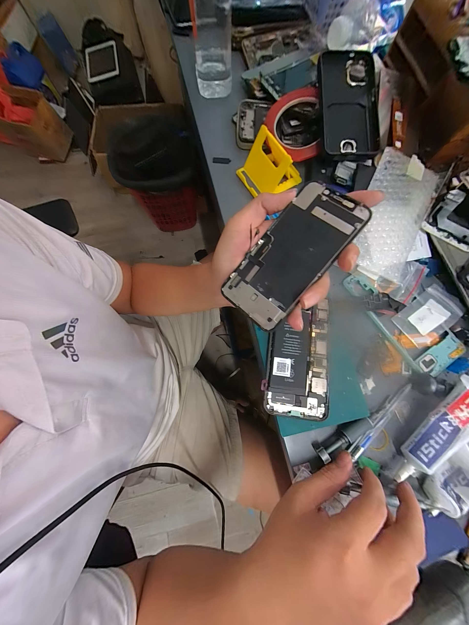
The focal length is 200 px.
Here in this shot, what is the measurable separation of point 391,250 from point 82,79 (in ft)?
5.845

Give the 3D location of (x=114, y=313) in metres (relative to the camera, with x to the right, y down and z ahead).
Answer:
(-0.193, 0.001, 0.322)

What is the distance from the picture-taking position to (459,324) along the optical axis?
263 millimetres

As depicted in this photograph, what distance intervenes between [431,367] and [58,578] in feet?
1.491

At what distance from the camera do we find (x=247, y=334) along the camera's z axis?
77.6 cm

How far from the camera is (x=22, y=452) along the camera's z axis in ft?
0.556

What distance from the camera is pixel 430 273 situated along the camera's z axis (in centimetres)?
28.4

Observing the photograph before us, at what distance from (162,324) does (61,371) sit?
0.285 meters

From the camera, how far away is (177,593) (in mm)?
233

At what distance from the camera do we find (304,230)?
0.637 ft

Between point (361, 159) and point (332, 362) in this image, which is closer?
point (332, 362)

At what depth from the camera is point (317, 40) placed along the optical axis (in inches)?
14.51

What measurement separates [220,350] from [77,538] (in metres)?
0.786

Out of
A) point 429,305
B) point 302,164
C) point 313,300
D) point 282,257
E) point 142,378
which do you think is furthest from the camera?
point 142,378

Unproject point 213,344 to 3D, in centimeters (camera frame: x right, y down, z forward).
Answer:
(-10.5, 15.8, 99.7)

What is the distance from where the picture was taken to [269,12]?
376 millimetres

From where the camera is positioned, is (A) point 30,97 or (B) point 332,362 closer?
(B) point 332,362

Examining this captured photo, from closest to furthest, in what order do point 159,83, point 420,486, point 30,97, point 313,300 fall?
point 313,300
point 420,486
point 30,97
point 159,83

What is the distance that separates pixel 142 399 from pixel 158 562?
0.710ft

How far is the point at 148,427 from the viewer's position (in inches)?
13.28

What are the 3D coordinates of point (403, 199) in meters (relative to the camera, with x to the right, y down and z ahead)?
(0.234, -0.157, 0.278)

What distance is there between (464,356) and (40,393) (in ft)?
1.546

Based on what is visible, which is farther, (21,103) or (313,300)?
(21,103)
